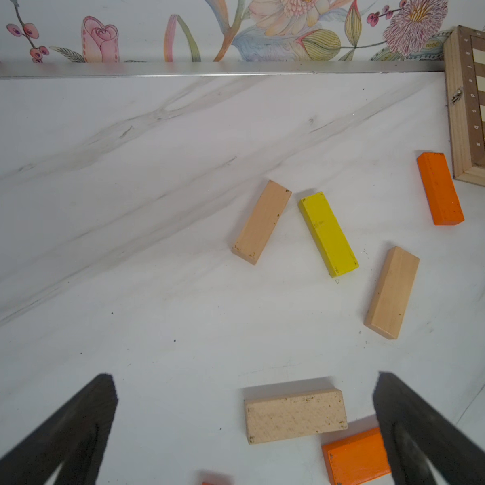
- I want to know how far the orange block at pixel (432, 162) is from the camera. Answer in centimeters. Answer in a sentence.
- The distance from the camera to the orange block at pixel (432, 162) is 34.1 centimetres.
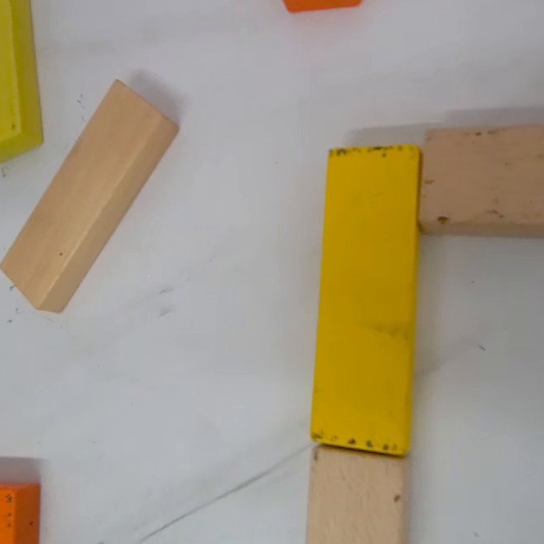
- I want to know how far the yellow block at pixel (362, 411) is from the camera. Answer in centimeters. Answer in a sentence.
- The distance from the camera to the yellow block at pixel (362, 411) is 16.6 centimetres.
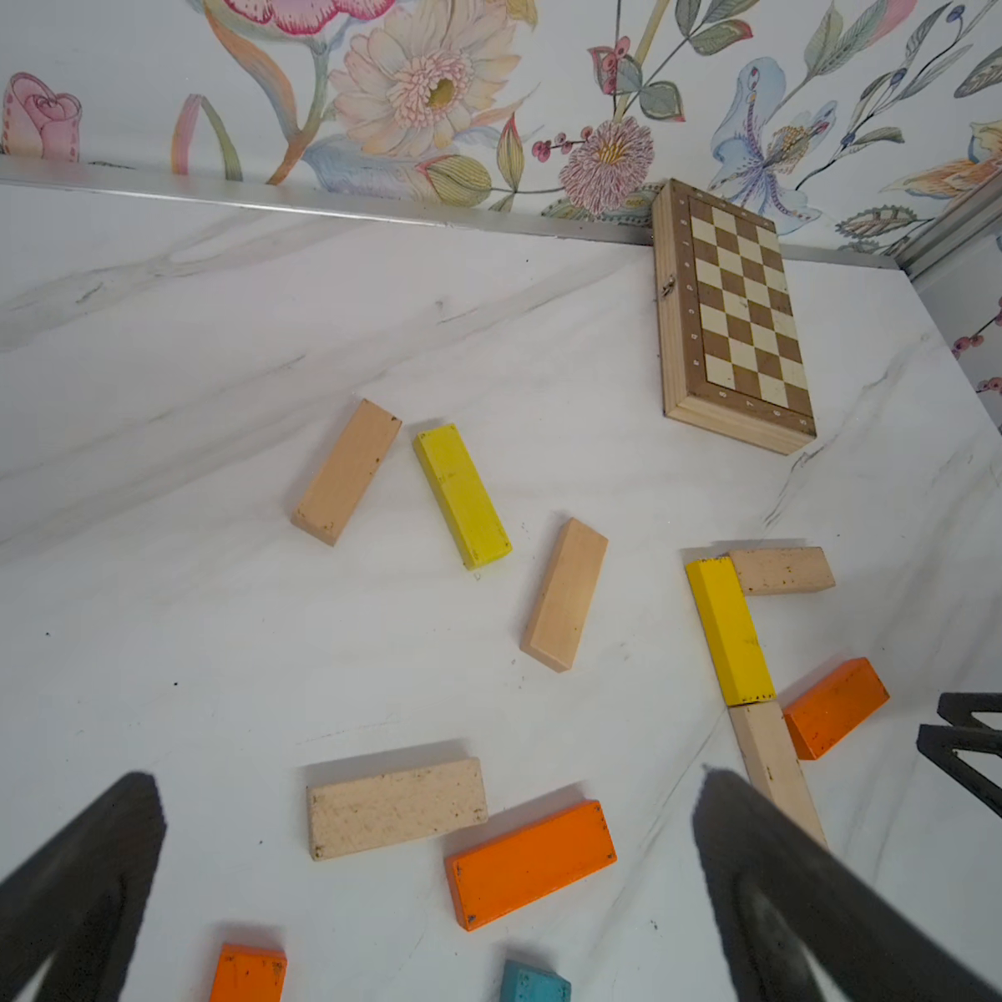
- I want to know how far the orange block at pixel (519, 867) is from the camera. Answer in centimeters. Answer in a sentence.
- The distance from the camera to the orange block at pixel (519, 867) is 28.2 centimetres.
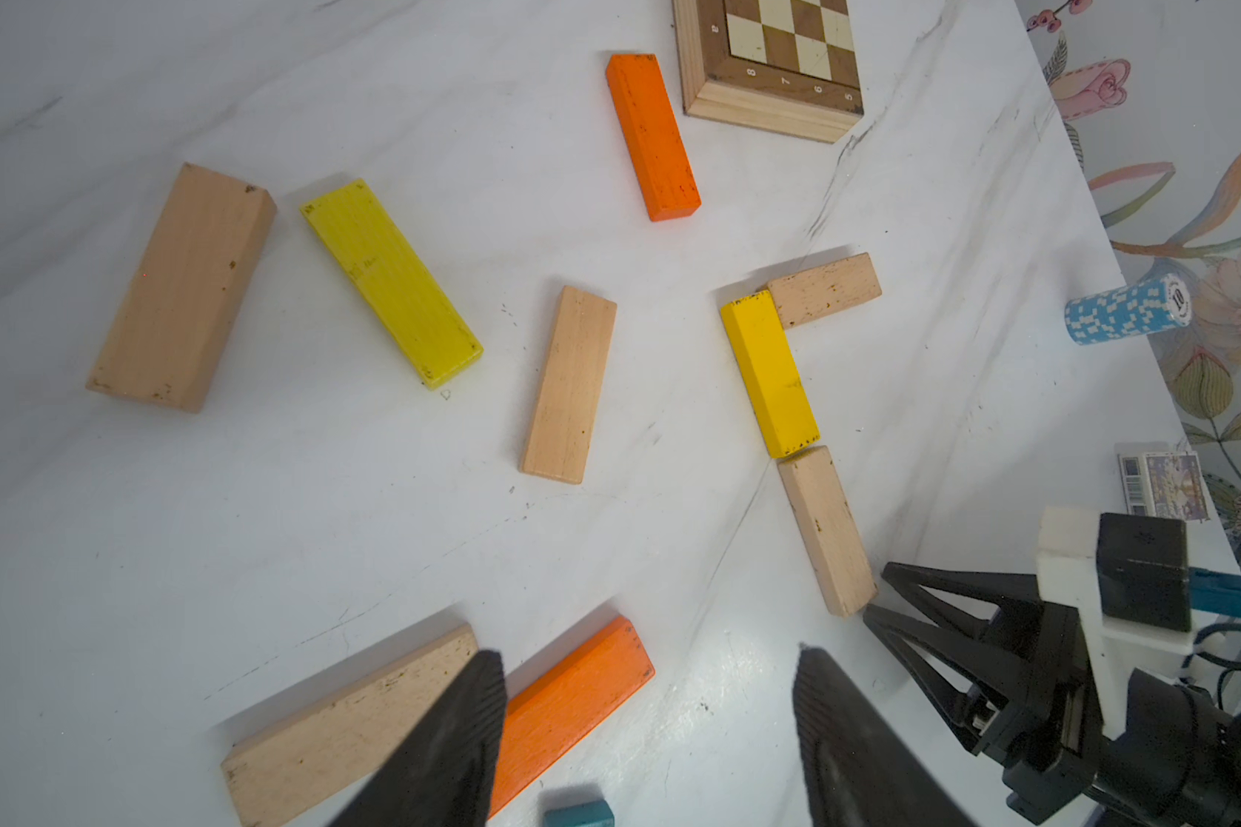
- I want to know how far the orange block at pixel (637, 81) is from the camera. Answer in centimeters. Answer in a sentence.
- The distance from the camera to the orange block at pixel (637, 81) is 28.3 centimetres.
